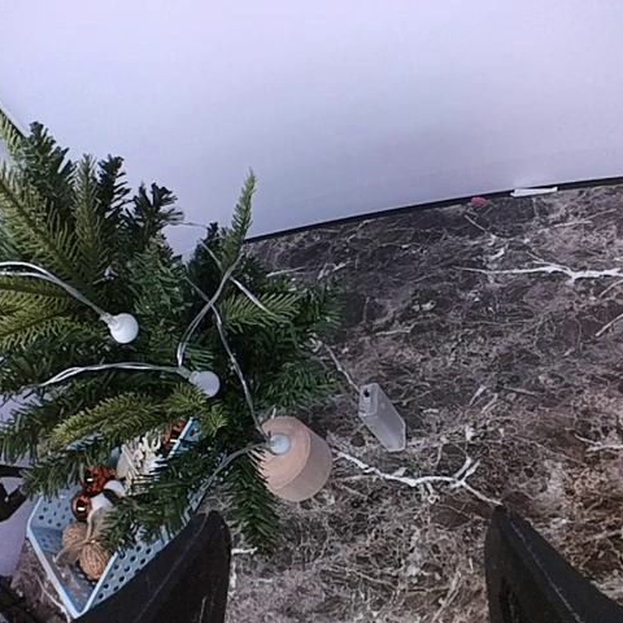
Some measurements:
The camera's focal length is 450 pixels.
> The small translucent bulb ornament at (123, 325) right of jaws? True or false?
false
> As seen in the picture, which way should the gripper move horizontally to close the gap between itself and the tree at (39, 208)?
left
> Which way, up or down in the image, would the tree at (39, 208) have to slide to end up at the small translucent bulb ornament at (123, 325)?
down
